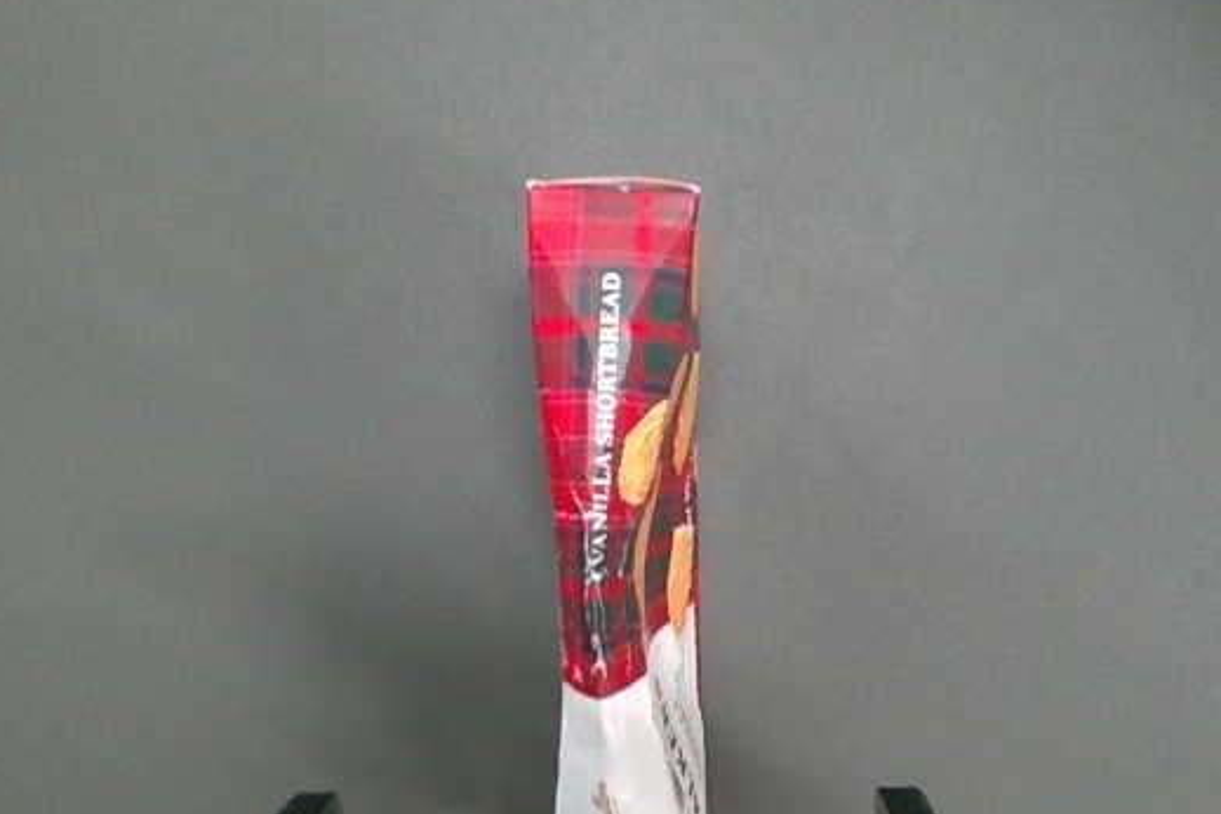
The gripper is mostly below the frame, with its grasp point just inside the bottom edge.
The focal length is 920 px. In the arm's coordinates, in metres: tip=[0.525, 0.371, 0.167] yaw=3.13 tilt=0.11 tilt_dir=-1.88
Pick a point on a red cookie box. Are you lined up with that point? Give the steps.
Red cookie box: pixel (622, 612)
Going straight down, the gripper lands at: (611, 706)
Offset right in the image ≈ 0.003 m
Offset up in the image ≈ 0.022 m
Image right, in the arm's axes = (cos(yaw), sin(yaw)) = (cos(3.13), sin(3.13)) = (-1.000, 0.012)
Image up, in the arm's axes = (-sin(yaw), cos(yaw)) = (-0.012, -1.000)
Move = offset right · image right + offset up · image up = 0.003 · (-1.000, 0.012) + 0.022 · (-0.012, -1.000) = (-0.003, -0.022) m
Target = tip + move = (0.525, 0.371) + (-0.003, -0.022) = (0.522, 0.349) m
Length of the move = √((-0.003)² + (-0.022)²) = 0.022 m
Lined up (within 0.02 m)? 0.022 ≥ 0.02, so no
